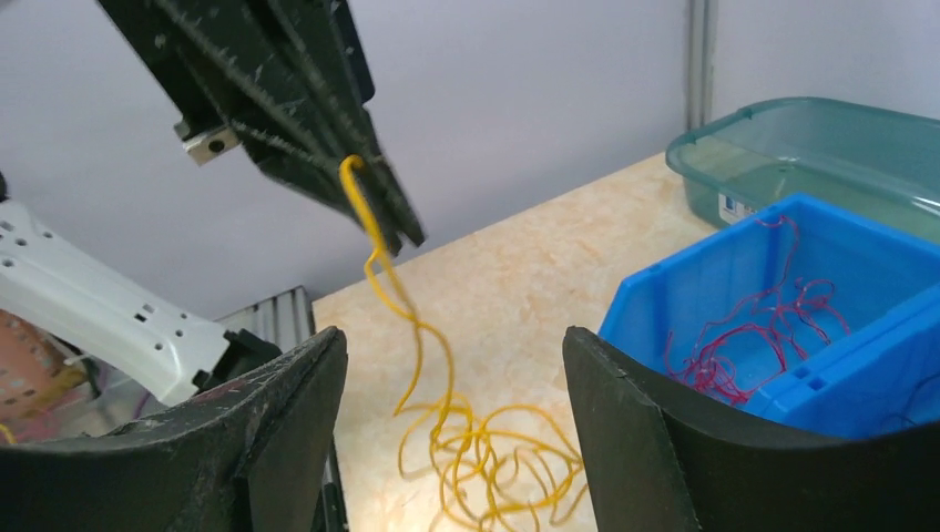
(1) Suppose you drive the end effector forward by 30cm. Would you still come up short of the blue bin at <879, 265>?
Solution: Nope
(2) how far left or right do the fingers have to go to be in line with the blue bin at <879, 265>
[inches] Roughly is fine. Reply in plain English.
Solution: Lining my fingers up with the blue bin at <879, 265> takes a sideways move of 14in right.
